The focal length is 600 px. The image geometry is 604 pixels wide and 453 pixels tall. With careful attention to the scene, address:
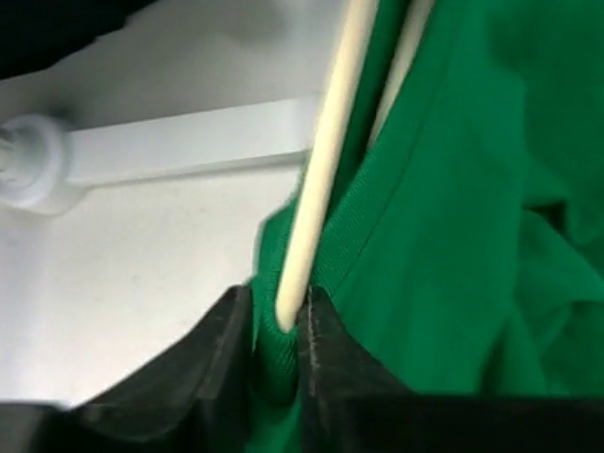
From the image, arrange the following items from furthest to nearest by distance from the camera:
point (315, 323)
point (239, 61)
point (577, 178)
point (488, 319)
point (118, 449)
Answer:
point (239, 61) → point (577, 178) → point (488, 319) → point (315, 323) → point (118, 449)

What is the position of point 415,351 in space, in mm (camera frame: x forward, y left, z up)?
(203, -38, -42)

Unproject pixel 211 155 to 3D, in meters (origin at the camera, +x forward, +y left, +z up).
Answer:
(0.320, 0.048, 0.038)

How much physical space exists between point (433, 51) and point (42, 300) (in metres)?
0.290

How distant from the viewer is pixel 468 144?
0.212 meters

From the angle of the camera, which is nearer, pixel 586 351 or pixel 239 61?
pixel 586 351

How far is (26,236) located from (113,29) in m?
0.138

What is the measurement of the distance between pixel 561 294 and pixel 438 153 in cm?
8.2

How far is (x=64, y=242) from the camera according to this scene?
359 mm

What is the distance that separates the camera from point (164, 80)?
1.155 ft

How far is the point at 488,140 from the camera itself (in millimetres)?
218

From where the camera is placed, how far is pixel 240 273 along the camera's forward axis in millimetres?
327

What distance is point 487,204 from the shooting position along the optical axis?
21.5 cm

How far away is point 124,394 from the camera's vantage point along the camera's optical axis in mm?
83

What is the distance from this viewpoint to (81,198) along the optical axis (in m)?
0.359

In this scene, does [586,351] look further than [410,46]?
Yes

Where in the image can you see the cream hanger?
(337,121)
